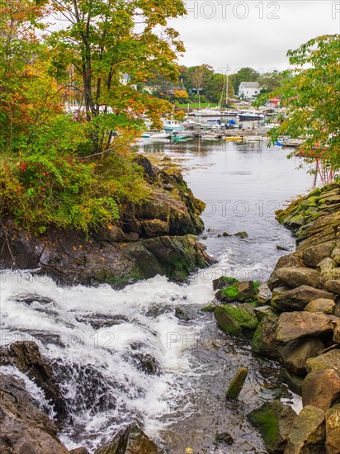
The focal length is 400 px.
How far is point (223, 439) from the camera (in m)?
6.87
